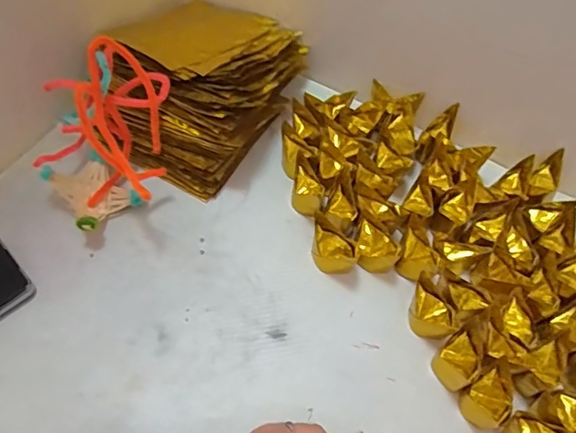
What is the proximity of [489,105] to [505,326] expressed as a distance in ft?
1.242

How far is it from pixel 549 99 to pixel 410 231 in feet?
1.148

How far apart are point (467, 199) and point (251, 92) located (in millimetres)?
233

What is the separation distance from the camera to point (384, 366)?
43.3 centimetres

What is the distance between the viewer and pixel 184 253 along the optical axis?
0.482 meters

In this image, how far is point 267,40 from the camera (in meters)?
0.571

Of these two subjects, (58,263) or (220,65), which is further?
(220,65)

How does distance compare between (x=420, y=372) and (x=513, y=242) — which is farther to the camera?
(x=513, y=242)

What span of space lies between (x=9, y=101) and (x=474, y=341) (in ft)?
1.573

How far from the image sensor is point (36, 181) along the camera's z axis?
0.514 meters

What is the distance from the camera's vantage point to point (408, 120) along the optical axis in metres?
0.571

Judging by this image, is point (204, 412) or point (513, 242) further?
point (513, 242)

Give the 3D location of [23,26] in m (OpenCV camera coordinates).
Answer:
(-0.228, -0.161, 0.435)

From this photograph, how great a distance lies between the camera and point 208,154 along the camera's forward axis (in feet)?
1.685

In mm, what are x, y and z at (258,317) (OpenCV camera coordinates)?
(-28, 94, 450)

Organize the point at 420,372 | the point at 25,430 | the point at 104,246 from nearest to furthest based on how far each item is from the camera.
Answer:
the point at 25,430
the point at 420,372
the point at 104,246

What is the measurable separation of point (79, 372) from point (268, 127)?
33.3 cm

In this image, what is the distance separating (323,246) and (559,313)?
0.683 feet

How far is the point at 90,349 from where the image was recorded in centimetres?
41.5

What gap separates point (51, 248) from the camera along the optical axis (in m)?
0.469

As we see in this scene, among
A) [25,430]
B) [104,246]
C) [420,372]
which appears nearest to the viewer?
[25,430]

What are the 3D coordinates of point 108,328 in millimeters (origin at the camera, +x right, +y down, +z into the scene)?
(-162, 102, 428)

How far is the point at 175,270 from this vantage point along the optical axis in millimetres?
470
